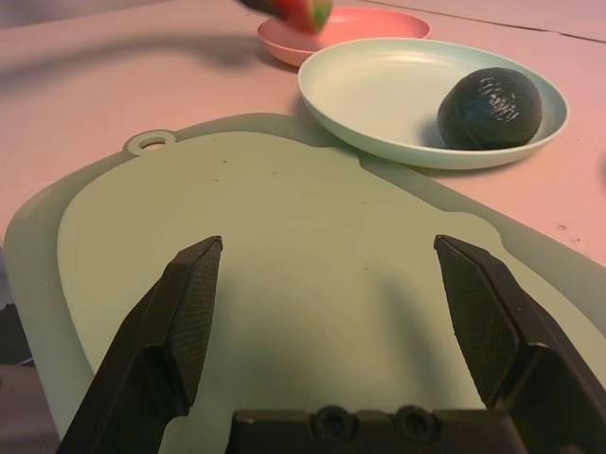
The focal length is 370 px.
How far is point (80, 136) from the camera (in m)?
0.275
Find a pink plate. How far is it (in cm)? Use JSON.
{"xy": [350, 24], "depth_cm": 44.9}
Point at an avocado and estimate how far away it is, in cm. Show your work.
Position in the image: (490, 111)
Opposite edges: (489, 68), (489, 149)
Apparent size = 149 − 68 = 81 px
Physical size ≈ 4.6 cm
Depth = focal length × physical size ÷ apparent size = 370 × 4.6 ÷ 81 = 21.0 cm
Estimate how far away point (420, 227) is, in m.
0.192
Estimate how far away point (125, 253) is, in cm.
18.2
